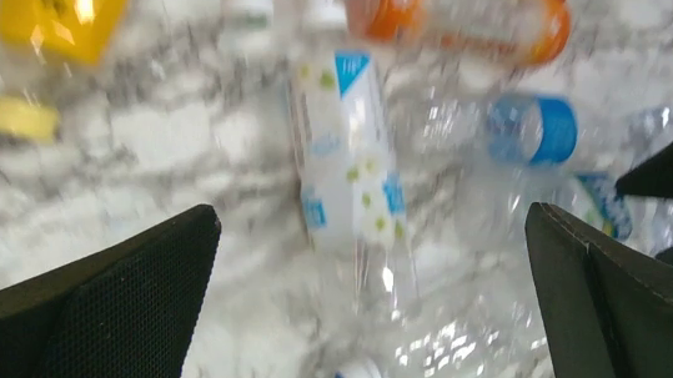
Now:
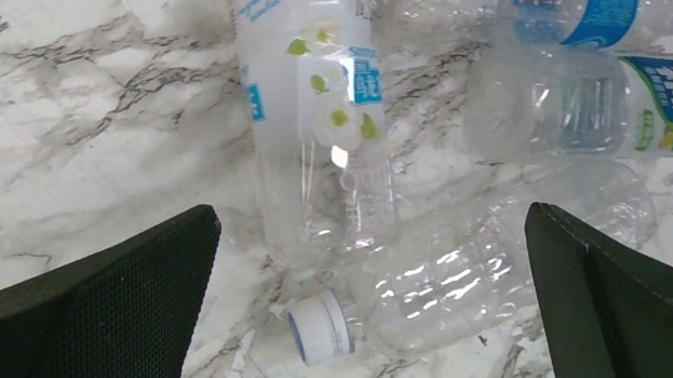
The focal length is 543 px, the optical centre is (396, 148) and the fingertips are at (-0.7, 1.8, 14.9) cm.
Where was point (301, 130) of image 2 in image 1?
[355, 234]
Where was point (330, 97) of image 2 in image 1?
[374, 210]
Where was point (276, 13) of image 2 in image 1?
[338, 153]
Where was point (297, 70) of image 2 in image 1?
[352, 191]
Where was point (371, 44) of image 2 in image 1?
[396, 170]
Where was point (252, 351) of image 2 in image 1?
out of view
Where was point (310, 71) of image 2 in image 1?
[361, 192]
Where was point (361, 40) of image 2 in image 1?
[391, 168]
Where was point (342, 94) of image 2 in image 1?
[382, 207]
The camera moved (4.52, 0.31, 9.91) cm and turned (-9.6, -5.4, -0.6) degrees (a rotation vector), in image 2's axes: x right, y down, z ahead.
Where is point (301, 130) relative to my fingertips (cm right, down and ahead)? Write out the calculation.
Match in image 1: (355, 234)
Lens distortion: small
Corrected for the turn = (355, 234) rotated by (9.6, 5.4, 0.6) degrees = (406, 142)
Shift in x = 406 - 301 = 105 px
Pixels from centre = 406 - 396 = 10 px
Depth = (focal length * move right - pixels from centre * move ahead) / shift = (543 * 4.52 - 10 * 9.91) / 105 = (2454.36 - 99.1) / 105 = 2355.26 / 105 = 22.4 cm
Right of the camera = (x - centre x) * depth / focal length = (301 - 396) * 22.4 / 543 = -3.9 cm
Down from the camera = (y - centre y) * depth / focal length = (130 - 148) * 22.4 / 543 = -0.7 cm
Offset = (right, down, depth) - fingertips = (-3.9, -0.7, 22.4) - (-0.7, 1.8, 14.9) = (-3.2, -2.5, 7.5) cm
If I closed now, would that point be between the fingertips? no
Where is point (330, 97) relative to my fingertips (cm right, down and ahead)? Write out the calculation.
Match in image 1: (374, 210)
Lens distortion: small
Corrected for the turn = (374, 210) rotated by (9.6, 5.4, 0.6) degrees = (425, 119)
Shift in x = 425 - 330 = 95 px
Pixels from centre = 425 - 396 = 29 px
Depth = (focal length * move right - pixels from centre * move ahead) / shift = (543 * 4.52 - 29 * 9.91) / 95 = (2454.36 - 287.39) / 95 = 2166.97 / 95 = 22.8 cm
Right of the camera = (x - centre x) * depth / focal length = (330 - 396) * 22.8 / 543 = -2.8 cm
Down from the camera = (y - centre y) * depth / focal length = (97 - 148) * 22.8 / 543 = -2.1 cm
Offset = (right, down, depth) - fingertips = (-2.8, -2.1, 22.8) - (-0.7, 1.8, 14.9) = (-2.1, -3.9, 7.9) cm
If I closed now, would that point be between the fingertips? no
